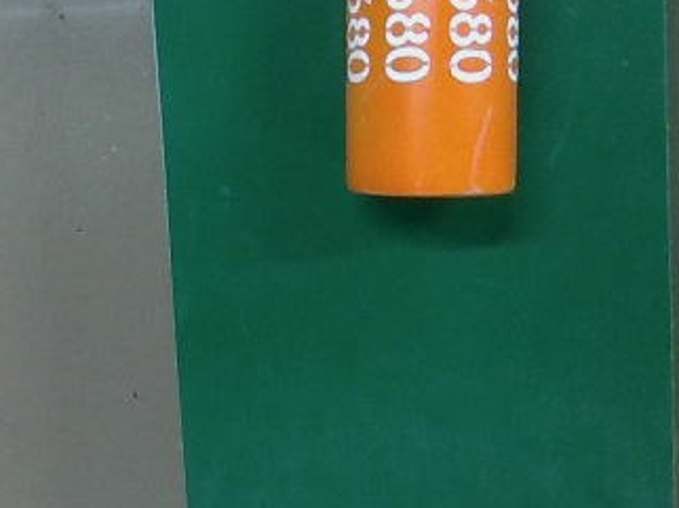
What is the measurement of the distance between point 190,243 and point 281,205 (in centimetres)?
3.0

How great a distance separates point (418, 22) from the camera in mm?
255

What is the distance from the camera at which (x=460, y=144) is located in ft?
0.862

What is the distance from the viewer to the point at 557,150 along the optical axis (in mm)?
292

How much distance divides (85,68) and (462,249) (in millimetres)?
159

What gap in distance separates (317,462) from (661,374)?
0.347 ft

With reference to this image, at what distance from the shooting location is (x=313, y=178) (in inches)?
11.46

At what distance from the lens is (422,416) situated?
11.92 inches

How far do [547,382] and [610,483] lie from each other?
0.037 m

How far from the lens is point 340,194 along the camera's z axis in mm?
292

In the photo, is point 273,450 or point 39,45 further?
point 39,45

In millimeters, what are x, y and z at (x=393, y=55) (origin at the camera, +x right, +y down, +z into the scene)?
(14, -52, 258)

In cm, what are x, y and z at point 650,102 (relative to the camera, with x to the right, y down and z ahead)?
(8.9, -4.4, 29.1)

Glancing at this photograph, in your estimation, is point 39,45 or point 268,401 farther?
point 39,45

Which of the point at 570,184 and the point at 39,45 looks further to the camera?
the point at 39,45

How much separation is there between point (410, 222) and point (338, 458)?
76 mm

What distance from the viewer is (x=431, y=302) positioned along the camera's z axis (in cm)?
29.8

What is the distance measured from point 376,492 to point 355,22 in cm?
14.2

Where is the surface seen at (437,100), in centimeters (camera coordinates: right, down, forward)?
(2.5, -4.0, 25.8)

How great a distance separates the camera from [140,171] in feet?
1.182

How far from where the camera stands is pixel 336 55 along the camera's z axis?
0.287 meters
